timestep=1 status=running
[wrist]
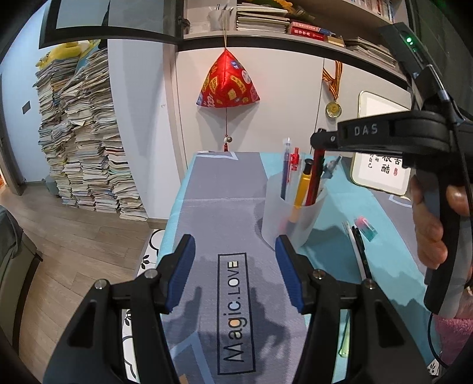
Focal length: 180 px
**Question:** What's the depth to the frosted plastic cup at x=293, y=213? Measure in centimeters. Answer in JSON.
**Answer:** {"result_cm": 19.2}

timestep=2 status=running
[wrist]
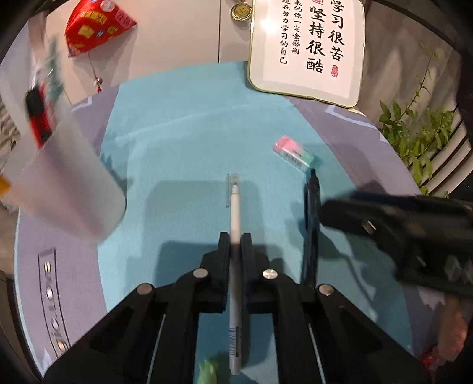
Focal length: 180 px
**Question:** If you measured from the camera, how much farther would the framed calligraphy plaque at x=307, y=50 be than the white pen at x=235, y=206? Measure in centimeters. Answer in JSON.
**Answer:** {"result_cm": 5.9}

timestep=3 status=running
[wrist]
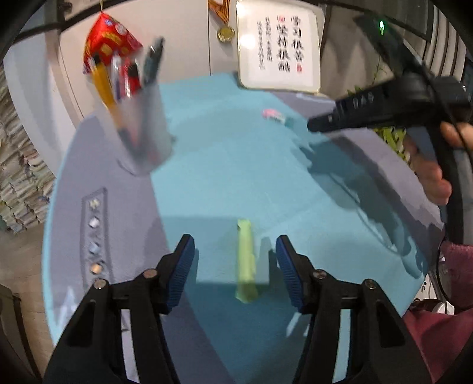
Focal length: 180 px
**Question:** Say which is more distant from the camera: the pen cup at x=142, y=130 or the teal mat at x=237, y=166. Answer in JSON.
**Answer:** {"result": "teal mat"}

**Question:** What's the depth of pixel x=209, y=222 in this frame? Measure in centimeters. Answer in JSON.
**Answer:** {"result_cm": 16.5}

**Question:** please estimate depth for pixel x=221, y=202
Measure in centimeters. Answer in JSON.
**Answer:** {"result_cm": 17.9}

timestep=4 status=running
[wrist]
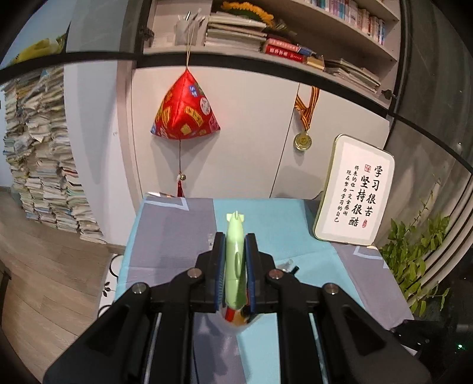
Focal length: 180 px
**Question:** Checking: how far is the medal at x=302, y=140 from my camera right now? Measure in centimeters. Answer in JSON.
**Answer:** {"result_cm": 59.0}

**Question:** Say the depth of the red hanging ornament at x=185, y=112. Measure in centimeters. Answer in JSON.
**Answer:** {"result_cm": 37.2}

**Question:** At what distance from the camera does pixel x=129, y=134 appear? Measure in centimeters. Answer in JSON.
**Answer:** {"result_cm": 50.6}

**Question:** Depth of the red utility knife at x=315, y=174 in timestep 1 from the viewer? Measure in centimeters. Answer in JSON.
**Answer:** {"result_cm": 18.7}

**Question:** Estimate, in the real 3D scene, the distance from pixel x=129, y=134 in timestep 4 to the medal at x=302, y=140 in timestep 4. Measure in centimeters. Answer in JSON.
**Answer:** {"result_cm": 59.4}

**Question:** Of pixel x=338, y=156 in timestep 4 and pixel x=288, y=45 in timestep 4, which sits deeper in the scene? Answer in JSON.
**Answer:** {"result": "pixel x=288, y=45 in timestep 4"}

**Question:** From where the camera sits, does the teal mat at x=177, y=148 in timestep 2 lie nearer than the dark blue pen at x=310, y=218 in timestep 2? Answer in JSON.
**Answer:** {"result": false}

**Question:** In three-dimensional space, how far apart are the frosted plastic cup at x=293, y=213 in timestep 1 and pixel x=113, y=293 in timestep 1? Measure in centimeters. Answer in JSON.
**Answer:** {"result_cm": 17.9}

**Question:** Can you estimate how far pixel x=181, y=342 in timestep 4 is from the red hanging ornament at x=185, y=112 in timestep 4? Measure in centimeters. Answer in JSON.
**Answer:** {"result_cm": 41.6}

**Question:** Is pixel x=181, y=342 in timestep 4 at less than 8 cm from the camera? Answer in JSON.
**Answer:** {"result": true}

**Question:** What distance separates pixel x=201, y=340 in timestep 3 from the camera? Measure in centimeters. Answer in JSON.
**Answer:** {"result_cm": 10.2}

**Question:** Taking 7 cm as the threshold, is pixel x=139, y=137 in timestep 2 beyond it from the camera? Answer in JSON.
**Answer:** {"result": true}

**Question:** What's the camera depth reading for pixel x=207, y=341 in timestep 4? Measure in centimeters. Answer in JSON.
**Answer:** {"result_cm": 18.9}

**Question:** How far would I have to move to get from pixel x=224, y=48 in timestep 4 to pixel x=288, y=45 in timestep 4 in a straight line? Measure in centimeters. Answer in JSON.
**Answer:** {"result_cm": 20.0}

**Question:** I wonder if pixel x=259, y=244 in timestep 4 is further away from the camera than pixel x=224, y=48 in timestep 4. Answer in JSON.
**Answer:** {"result": false}

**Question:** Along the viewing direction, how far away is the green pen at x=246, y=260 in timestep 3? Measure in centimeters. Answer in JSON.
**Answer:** {"result_cm": 13.7}

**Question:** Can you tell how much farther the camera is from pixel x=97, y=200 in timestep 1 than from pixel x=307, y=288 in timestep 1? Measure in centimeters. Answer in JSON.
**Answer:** {"result_cm": 88.3}

